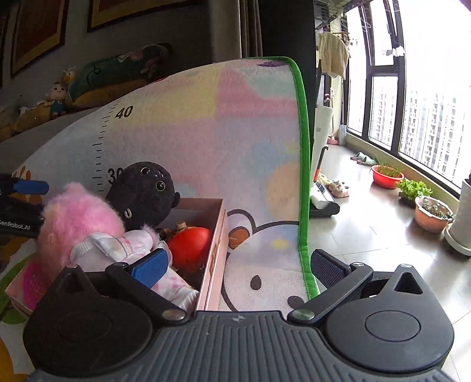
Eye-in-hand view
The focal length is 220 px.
the red ball, width
(in centimetres)
Answer: 3.6
Between the red ball and the red basin, what's closest to the camera?
Answer: red ball
The red ball at pixel (x=191, y=247) is how far from the red basin at pixel (x=386, y=179)? (in centimetres)
Answer: 200.0
